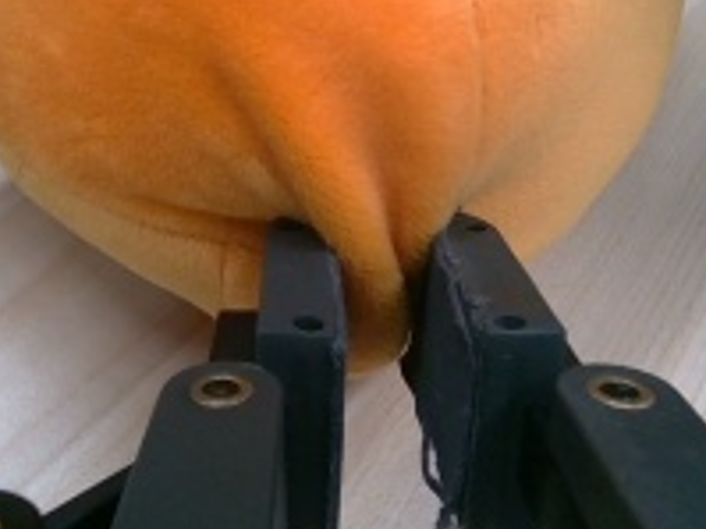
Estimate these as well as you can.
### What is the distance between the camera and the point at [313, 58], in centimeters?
That's 8.9 cm.

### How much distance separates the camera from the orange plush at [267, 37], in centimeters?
Close to 9.5 cm.

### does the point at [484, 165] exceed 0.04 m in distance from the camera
yes

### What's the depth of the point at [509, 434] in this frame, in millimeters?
The camera is 78 mm from the point at [509, 434].

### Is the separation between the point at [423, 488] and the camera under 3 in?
no

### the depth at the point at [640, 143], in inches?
The camera is 8.2 in from the point at [640, 143].

